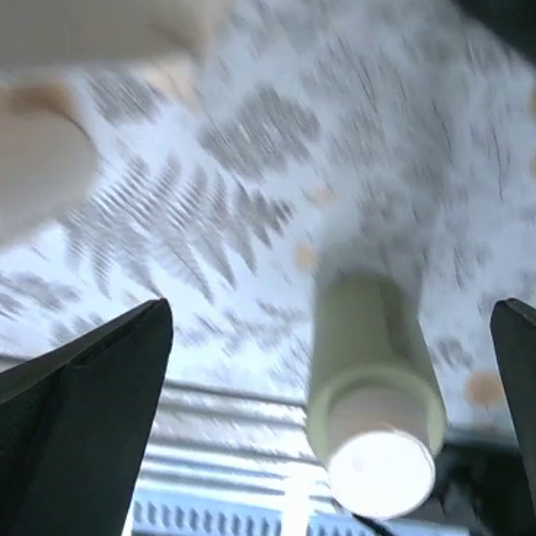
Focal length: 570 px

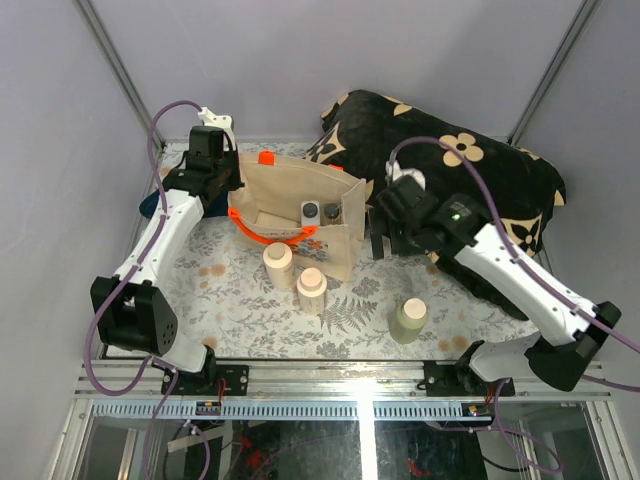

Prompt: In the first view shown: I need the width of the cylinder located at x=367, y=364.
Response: 6.5 centimeters

